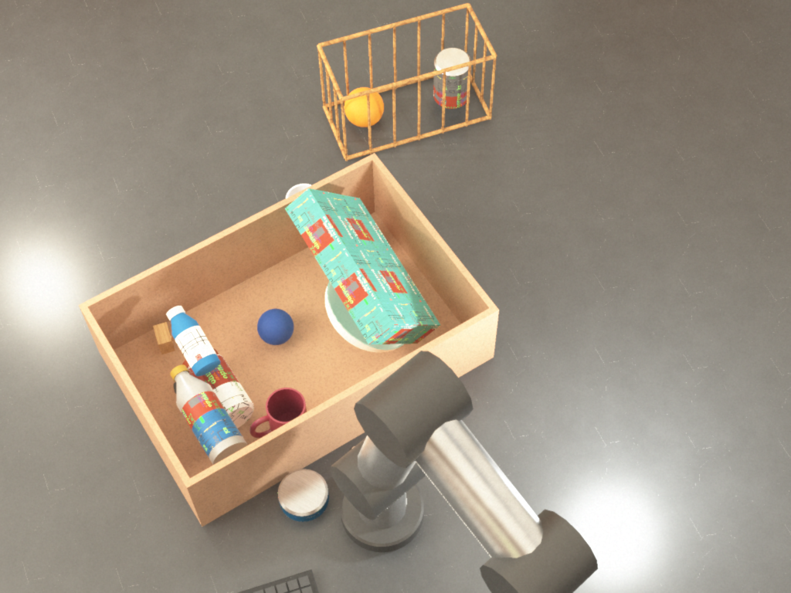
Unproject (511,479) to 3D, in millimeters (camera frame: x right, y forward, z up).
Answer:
(200, 2186, -315)

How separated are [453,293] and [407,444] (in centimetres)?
71.1

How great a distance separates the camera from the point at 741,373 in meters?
2.29

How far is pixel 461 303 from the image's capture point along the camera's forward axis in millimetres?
2285

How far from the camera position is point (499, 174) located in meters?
2.52

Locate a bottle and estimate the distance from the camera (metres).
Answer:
(206, 416), 2.108 metres

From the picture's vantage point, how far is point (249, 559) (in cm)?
211.8

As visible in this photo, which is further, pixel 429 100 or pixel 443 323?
pixel 429 100

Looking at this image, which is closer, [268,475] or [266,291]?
[268,475]

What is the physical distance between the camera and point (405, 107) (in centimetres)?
261.3

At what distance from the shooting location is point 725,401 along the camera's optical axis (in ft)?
7.41

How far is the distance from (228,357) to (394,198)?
421 millimetres

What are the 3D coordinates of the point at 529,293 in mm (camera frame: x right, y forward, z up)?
(251, 2378, 5)

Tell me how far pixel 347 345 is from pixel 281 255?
0.23 metres

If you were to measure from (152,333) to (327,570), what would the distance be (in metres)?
0.56

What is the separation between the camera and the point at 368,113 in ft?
8.01

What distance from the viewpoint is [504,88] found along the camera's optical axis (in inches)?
103.79

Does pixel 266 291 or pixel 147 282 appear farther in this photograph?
pixel 266 291
